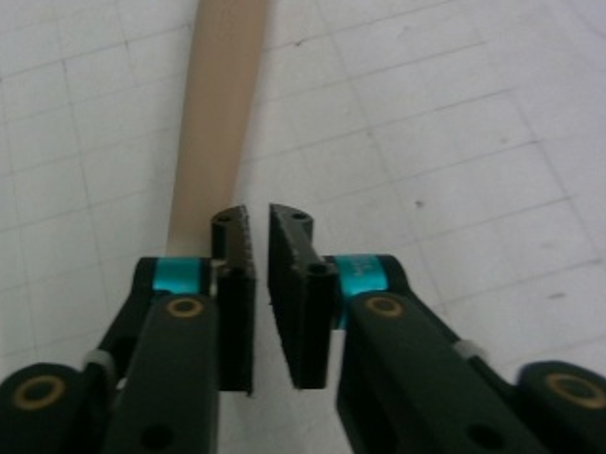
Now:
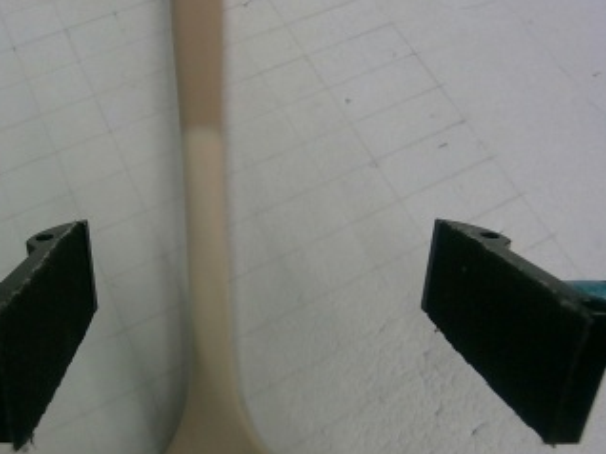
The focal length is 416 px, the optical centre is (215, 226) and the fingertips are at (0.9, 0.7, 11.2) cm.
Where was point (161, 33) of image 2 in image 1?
[176, 76]
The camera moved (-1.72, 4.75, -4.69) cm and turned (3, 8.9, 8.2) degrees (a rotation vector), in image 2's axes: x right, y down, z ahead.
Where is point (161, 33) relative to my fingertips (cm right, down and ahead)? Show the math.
Same point in image 1: (176, 76)
Lens distortion: small
Without the rotation = (176, 76) rotated by (-3, -8.9, -8.2) degrees = (91, 108)
Parallax in y = 108 - 33 = 75 px
Pixels from centre = 108 - 226 = -118 px
Depth = (focal length * move down - pixels from centre * move ahead) / parallax = (416 * 4.75 - (-118) * (-4.69)) / 75 = (1976 - 553.42) / 75 = 1422.58 / 75 = 19.0 cm
Right of the camera = (x - centre x) * depth / focal length = (161 - 215) * 19.0 / 416 = -2.5 cm
Down from the camera = (y - centre y) * depth / focal length = (33 - 226) * 19.0 / 416 = -8.8 cm
Offset = (right, down, depth) - fingertips = (-2.5, -8.8, 19.0) - (0.9, 0.7, 11.2) = (-3.4, -9.5, 7.8) cm
Is that point where the fingertips would close? no
